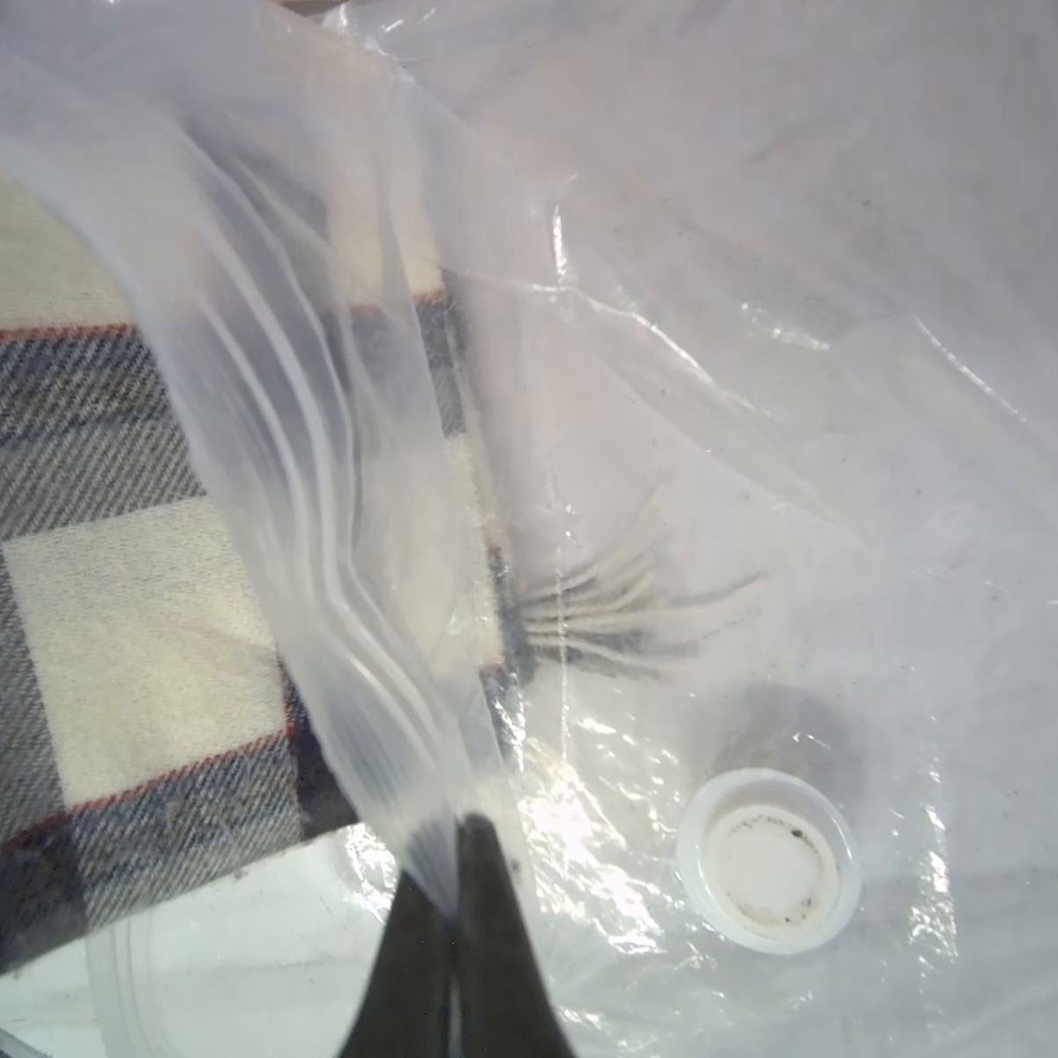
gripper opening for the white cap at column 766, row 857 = 6.0cm
